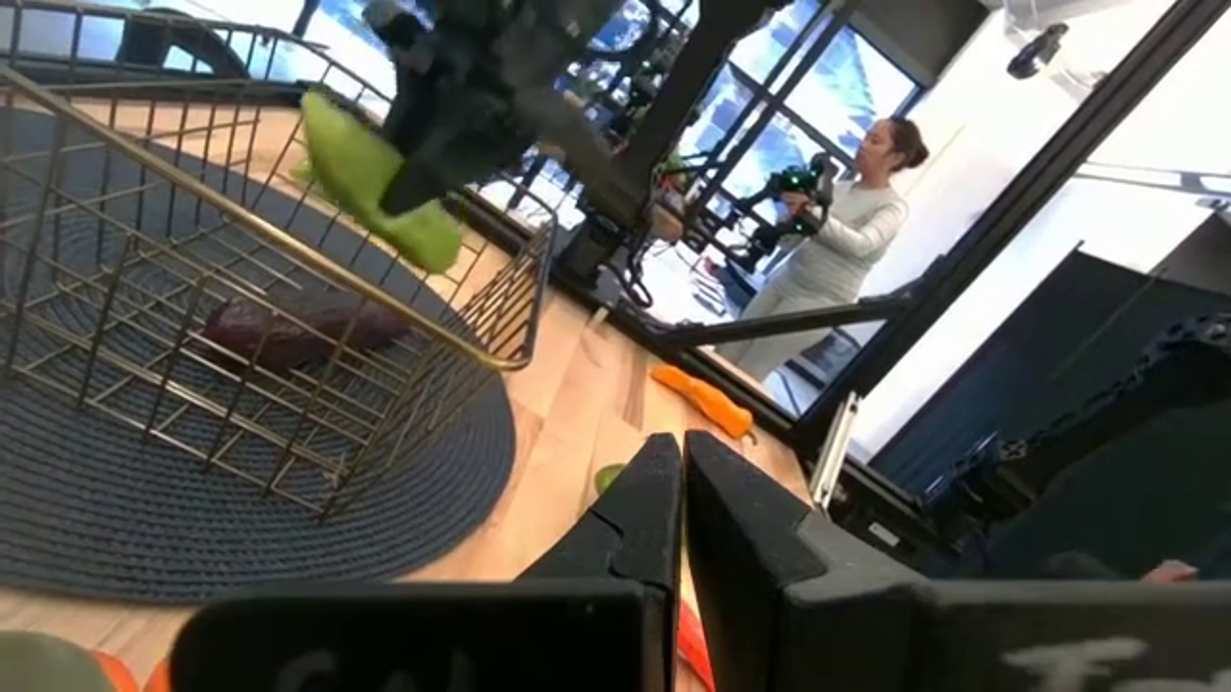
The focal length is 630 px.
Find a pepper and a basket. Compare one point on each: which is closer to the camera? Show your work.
Pepper: at (724, 412), depth ≈ 70.6 cm
Basket: at (164, 222), depth ≈ 38.3 cm
Comparison: 38.3 < 70.6
Closer: basket
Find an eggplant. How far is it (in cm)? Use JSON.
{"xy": [241, 320], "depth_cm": 32.6}
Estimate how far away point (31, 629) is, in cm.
18.8
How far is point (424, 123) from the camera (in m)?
0.339
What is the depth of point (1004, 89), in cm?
332.4
